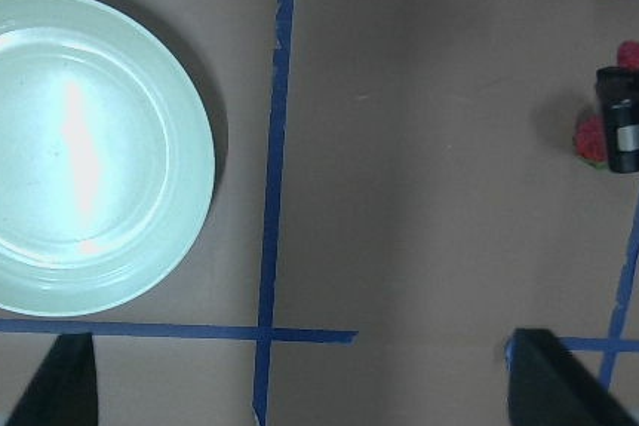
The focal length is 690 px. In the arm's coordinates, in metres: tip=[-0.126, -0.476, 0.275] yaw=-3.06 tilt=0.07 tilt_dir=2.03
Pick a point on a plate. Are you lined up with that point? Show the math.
Plate: pixel (43, 144)
Going straight down, the gripper lands at: (267, 119)
Gap right in the picture ≈ -0.138 m
Gap up in the picture ≈ -0.011 m
Picture right, in the arm's axes = (cos(yaw), sin(yaw)) = (cos(-3.06), sin(-3.06)) = (-0.997, -0.082)
Picture up, in the arm's axes = (-sin(yaw), cos(yaw)) = (0.082, -0.997)
Move = gap right × picture right + gap up × picture up = -0.138 × (-0.997, -0.082) + (-0.011) × (0.082, -0.997) = (0.137, 0.022) m
Goal = tip + move = (-0.126, -0.476) + (0.137, 0.022) = (0.011, -0.454) m
Distance to move = √(0.137² + 0.022²) = 0.139 m
Lined up (within 0.02 m)? 0.139 ≥ 0.02, so no
